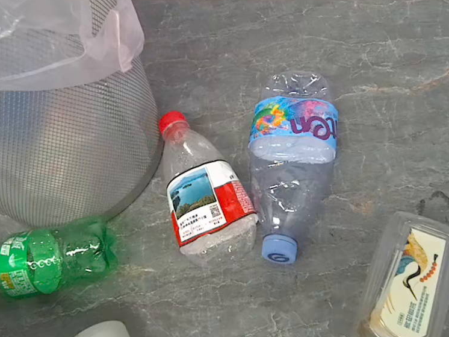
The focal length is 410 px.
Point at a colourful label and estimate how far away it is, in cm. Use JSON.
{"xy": [284, 116], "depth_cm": 41.3}
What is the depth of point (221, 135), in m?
0.485
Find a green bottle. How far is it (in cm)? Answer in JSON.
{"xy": [40, 261], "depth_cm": 38.0}
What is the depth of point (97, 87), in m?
0.344
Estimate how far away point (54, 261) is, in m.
0.380
